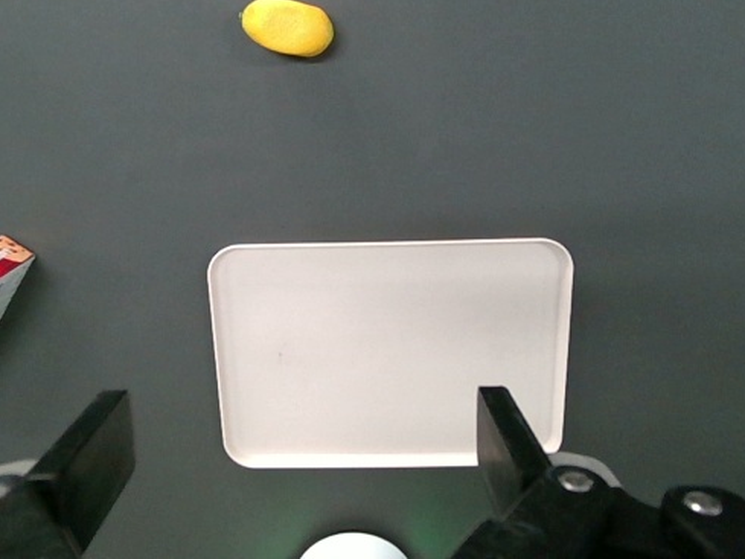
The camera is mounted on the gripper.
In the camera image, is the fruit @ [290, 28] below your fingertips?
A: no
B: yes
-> A: no
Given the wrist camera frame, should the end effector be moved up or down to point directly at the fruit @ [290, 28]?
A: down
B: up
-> B: up
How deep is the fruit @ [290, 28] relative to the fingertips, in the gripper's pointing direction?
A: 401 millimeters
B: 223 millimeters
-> A: 401 millimeters
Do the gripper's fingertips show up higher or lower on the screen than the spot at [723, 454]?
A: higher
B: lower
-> A: higher
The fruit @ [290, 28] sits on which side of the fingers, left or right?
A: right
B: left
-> B: left
